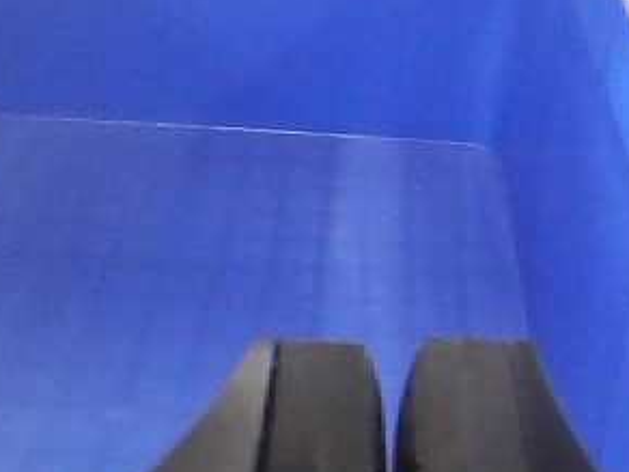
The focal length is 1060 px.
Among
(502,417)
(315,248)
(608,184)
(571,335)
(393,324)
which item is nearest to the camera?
(502,417)

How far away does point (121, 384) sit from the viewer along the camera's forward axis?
379 millimetres

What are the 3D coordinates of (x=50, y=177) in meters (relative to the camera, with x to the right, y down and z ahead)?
(-0.120, -0.027, 0.492)

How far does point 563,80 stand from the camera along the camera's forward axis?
14.58 inches

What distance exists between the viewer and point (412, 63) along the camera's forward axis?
0.508 m

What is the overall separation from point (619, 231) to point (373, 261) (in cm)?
17.4

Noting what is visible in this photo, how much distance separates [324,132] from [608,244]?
0.840 feet

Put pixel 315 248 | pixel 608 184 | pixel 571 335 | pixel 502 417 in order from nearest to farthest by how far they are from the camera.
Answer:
pixel 502 417, pixel 608 184, pixel 571 335, pixel 315 248

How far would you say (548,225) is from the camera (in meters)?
0.386

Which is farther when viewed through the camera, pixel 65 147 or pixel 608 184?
pixel 65 147

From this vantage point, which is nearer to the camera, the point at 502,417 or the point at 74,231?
the point at 502,417

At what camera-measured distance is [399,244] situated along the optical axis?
456 mm

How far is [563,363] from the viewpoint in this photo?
0.346m

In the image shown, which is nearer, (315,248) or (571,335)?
(571,335)

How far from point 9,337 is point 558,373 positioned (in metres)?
0.198

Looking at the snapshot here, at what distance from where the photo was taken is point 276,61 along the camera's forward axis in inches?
20.19

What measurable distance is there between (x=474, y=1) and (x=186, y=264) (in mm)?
180

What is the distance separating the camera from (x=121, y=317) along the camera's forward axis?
0.412m

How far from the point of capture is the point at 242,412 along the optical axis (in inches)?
4.03

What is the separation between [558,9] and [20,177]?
254 millimetres

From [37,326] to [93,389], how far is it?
0.043m

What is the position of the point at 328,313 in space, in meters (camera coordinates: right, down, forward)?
(0.006, 0.030, 0.417)

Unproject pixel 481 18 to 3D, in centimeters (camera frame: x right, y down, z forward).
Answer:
(7.8, -10.2, 48.8)
